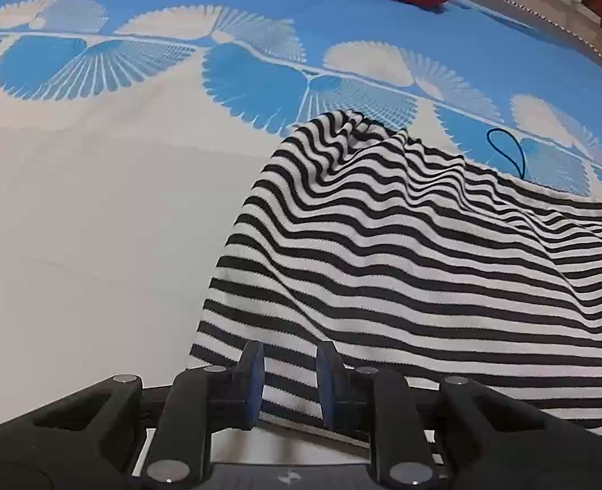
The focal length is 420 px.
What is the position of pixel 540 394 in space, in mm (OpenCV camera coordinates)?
(152, 94, 221)

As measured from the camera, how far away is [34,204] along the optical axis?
27.9cm

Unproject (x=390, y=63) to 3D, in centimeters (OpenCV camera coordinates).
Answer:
(13.1, -26.7, 56.1)

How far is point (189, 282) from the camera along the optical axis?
0.892 feet

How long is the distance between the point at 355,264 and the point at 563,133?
1.806 feet

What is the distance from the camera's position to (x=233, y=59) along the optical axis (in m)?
0.465

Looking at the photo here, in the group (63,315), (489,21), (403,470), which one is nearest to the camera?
(403,470)

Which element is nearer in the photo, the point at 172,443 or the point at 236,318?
the point at 172,443

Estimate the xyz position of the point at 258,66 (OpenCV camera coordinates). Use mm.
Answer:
(-50, -212, 464)

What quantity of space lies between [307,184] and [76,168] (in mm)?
194

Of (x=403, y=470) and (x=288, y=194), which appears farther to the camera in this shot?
(x=288, y=194)

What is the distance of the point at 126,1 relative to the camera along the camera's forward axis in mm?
535

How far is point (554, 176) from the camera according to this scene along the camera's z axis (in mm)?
481

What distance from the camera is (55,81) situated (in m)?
0.378

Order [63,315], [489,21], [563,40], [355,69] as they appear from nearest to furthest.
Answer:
[63,315]
[355,69]
[489,21]
[563,40]

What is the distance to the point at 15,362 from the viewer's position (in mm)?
208

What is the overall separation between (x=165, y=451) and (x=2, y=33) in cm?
64.7

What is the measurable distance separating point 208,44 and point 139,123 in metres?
0.189

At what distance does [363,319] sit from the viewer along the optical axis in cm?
24.4

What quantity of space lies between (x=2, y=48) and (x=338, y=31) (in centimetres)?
50.1

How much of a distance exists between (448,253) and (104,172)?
27.4 cm

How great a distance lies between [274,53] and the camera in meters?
0.498

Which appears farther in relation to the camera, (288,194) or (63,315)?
(288,194)
